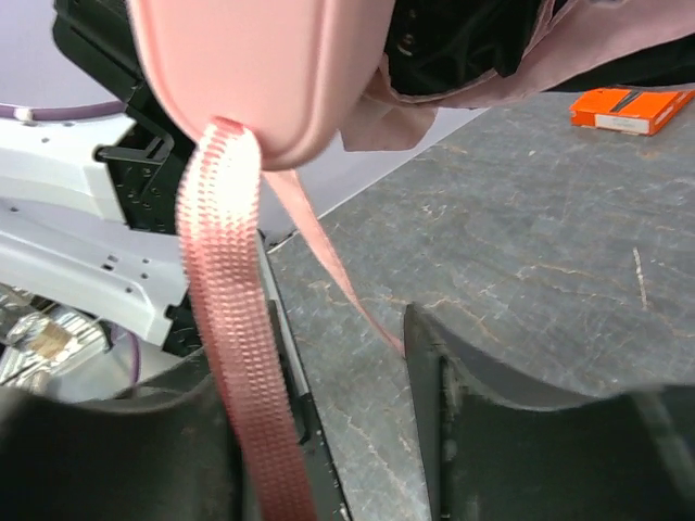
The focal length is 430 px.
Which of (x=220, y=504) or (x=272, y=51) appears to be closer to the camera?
(x=272, y=51)

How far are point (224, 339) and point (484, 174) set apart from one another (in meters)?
0.546

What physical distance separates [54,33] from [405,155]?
20.55 inches

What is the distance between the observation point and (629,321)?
34.2 centimetres

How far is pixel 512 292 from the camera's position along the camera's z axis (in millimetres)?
412

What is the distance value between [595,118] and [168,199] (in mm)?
496

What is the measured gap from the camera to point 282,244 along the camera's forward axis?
0.660 metres

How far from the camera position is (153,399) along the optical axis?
0.070m

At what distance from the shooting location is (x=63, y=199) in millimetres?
277

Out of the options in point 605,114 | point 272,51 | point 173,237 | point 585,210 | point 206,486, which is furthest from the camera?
point 605,114

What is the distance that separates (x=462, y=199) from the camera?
0.540 meters

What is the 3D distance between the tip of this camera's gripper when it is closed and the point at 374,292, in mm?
352

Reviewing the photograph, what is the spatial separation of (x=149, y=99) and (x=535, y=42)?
0.213 m

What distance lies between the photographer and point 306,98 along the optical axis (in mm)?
50

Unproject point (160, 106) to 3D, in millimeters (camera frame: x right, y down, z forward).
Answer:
(-105, -88, 240)

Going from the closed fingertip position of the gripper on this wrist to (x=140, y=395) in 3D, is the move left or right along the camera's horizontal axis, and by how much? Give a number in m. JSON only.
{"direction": "left", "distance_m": 0.034}

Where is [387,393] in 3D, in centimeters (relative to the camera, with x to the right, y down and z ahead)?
(3.9, 12.4, 40.1)

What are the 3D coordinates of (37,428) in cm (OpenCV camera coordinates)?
(-2.7, 1.5, 3.7)

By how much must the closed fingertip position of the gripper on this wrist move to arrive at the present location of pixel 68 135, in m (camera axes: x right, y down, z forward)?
(-0.170, -0.096, 0.112)

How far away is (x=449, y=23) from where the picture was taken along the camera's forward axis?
7.9 cm

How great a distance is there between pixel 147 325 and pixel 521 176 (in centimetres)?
44.5

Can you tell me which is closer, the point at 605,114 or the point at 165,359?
the point at 605,114

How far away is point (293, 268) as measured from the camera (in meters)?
0.605

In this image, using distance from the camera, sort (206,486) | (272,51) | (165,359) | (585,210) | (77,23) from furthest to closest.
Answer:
(165,359) > (585,210) > (77,23) > (206,486) > (272,51)

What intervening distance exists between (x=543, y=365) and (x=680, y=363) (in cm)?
9.2

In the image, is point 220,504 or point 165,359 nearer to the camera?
point 220,504

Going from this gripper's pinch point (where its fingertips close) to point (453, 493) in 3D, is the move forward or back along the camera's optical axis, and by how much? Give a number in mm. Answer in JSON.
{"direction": "back", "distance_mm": 67}
